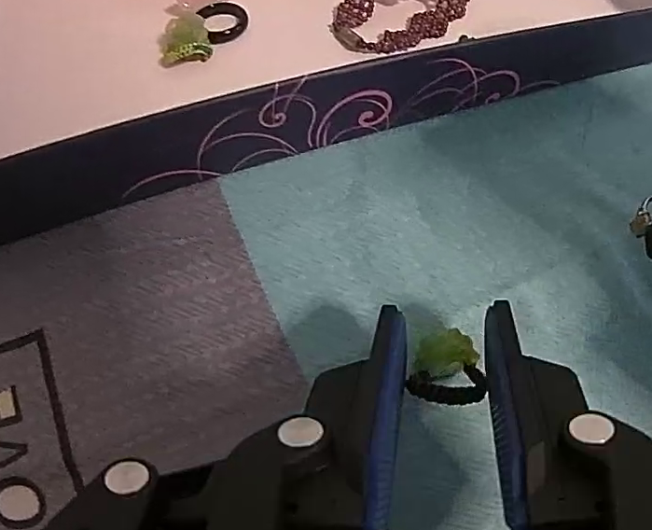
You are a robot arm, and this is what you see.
- Where along the depth axis is the green charm @ column 183, row 42, counting from the camera? In inches, please. Answer in JSON.
- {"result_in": 7.3}
- How much distance separates the camera from the green stone @ column 445, row 368? In inches, please. Answer in JSON.
- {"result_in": 5.2}
- Which is farther from the spot the photo was taken from, the spot at pixel column 391, row 402 or the spot at pixel column 77, row 457? Answer in JSON.
- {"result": "spot at pixel column 77, row 457"}
- What is the depth value of the spot at pixel column 165, row 365? In inches, please. Answer in JSON.
- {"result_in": 5.5}
